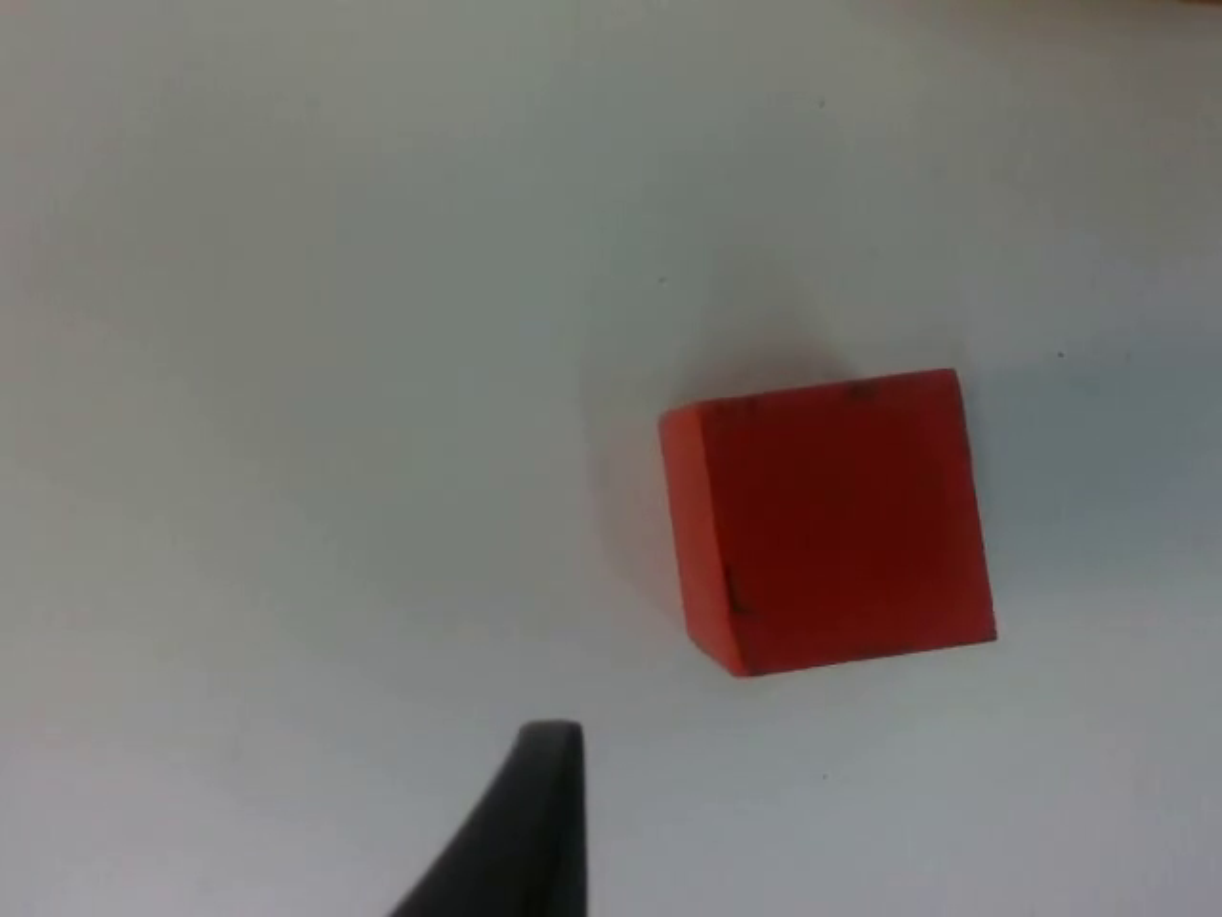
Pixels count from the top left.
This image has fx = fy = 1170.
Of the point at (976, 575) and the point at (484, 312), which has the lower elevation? The point at (484, 312)
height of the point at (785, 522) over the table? Approx. 5.0 cm
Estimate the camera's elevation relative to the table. Approx. 25.3 cm
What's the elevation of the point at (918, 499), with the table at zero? Approx. 5.1 cm
